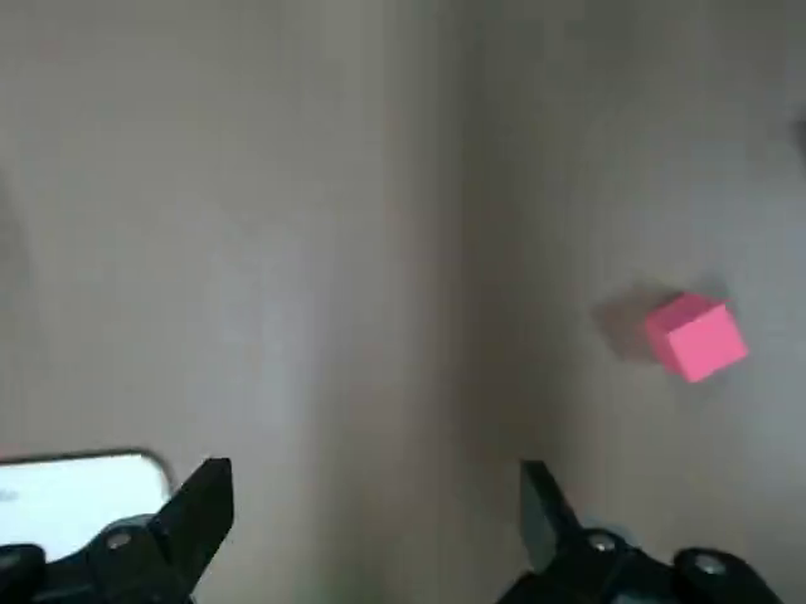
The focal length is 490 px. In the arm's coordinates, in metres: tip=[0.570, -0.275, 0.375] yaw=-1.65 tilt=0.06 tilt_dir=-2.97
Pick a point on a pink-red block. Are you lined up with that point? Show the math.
Pink-red block: pixel (695, 336)
Where the gripper would land: (398, 292)
Error right in the picture ≈ 0.285 m
Error up in the picture ≈ -0.036 m
Picture right, in the arm's axes = (cos(yaw), sin(yaw)) = (cos(-1.65), sin(-1.65)) = (-0.079, -0.997)
Picture up, in the arm's axes = (-sin(yaw), cos(yaw)) = (0.997, -0.079)
Move = error right · picture right + error up · picture up = 0.285 · (-0.079, -0.997) + (-0.036) · (0.997, -0.079) = (-0.058, -0.281) m
Target = tip + move = (0.570, -0.275) + (-0.058, -0.281) = (0.512, -0.556) m
Distance to move = √((-0.058)² + (-0.281)²) = 0.287 m
Lined up (within 0.02 m)? 0.287 ≥ 0.02, so no
